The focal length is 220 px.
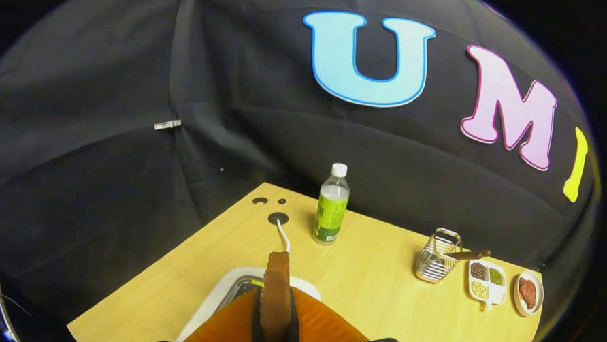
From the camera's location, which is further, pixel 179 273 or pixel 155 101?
pixel 155 101

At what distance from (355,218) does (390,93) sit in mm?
412

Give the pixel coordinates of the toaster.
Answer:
(244, 289)

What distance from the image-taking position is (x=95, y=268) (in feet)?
1.463

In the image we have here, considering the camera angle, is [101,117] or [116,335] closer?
[116,335]

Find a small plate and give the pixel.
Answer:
(529,292)

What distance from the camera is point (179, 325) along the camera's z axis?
0.808 ft

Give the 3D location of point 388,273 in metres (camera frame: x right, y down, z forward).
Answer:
(0.203, 0.255, 0.431)

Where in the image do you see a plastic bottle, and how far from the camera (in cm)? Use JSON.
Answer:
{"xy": [331, 205], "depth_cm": 46.1}

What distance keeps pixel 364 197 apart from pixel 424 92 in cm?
40.0

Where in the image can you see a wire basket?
(437, 258)

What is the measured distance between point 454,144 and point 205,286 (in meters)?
0.700

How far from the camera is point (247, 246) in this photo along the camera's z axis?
0.478 meters

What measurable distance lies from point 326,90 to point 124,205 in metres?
0.769

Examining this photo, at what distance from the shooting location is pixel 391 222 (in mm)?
661

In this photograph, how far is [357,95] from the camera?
1.816 ft

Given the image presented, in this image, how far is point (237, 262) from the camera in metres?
0.423

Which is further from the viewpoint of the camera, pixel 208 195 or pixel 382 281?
pixel 208 195

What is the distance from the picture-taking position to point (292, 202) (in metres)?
0.688

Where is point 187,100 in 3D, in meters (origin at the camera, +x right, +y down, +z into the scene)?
(-0.414, -0.318, 0.714)

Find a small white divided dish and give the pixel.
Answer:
(487, 281)

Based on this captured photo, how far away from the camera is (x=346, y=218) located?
63.0 centimetres

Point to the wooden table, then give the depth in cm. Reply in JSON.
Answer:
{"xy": [380, 289], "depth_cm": 38.6}
